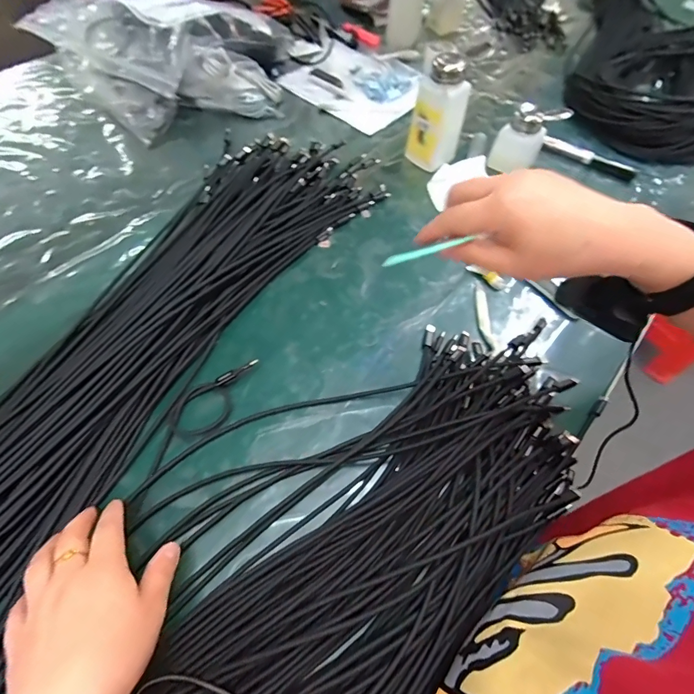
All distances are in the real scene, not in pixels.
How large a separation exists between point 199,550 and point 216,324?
0.20 metres

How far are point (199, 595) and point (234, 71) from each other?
67.4cm

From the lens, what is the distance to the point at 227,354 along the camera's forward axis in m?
0.39

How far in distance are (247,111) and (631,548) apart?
68.1cm

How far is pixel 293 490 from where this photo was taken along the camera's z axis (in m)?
0.32

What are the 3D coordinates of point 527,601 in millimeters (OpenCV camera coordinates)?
(105, 149, 228)

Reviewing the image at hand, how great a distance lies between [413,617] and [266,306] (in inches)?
11.91

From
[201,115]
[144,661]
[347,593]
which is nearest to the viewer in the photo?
[144,661]

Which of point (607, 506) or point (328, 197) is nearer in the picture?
point (607, 506)

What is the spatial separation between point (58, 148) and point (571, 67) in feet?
2.97

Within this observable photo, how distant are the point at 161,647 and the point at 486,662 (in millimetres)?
204

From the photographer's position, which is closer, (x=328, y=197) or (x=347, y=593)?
(x=347, y=593)

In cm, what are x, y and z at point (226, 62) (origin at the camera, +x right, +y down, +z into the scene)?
(-16.6, -39.3, 53.8)

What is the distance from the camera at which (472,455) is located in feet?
1.04

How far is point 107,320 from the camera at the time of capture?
0.39 m

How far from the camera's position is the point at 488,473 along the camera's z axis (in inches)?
12.37

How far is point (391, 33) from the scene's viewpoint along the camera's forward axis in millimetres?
730

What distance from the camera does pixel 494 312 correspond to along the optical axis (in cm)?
42.6

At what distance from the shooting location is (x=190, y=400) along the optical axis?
0.36 metres

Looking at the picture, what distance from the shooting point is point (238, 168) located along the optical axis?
1.707ft

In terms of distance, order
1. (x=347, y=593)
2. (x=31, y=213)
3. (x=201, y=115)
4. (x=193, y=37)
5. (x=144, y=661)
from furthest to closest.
1. (x=201, y=115)
2. (x=193, y=37)
3. (x=31, y=213)
4. (x=347, y=593)
5. (x=144, y=661)

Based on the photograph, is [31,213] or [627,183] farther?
[627,183]

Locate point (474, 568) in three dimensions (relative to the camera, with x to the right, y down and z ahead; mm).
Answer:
(92, 160, 281)
